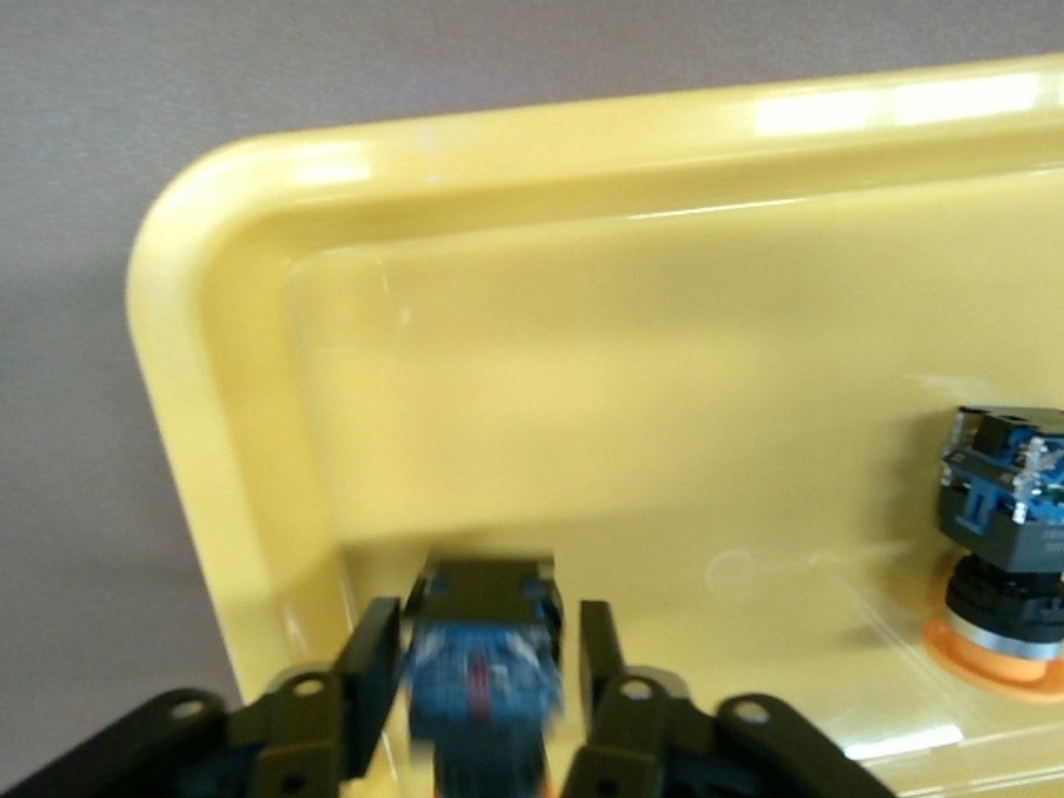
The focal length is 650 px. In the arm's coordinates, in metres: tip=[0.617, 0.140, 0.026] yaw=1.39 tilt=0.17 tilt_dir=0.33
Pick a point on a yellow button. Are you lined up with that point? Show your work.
Yellow button: pixel (482, 665)
Spot straight below the gripper: (493, 635)
Gap right in the image ≈ -0.002 m
Gap up in the image ≈ 0.008 m (as if seen from straight overhead; perspective puts the point's pixel below the landing spot)
Image right, in the arm's axes = (cos(yaw), sin(yaw)) = (cos(1.39), sin(1.39)) = (0.180, 0.984)
Image up, in the arm's axes = (-sin(yaw), cos(yaw)) = (-0.984, 0.180)
Move = gap right × image right + gap up × image up = -0.002 × (0.180, 0.984) + 0.008 × (-0.984, 0.180) = (-0.008, -0.001) m
Target = tip + move = (0.617, 0.140) + (-0.008, -0.001) = (0.609, 0.139) m
Distance to move = √((-0.008)² + (-0.001)²) = 0.008 m
Lined up (within 0.02 m)? 0.008 < 0.02, so yes
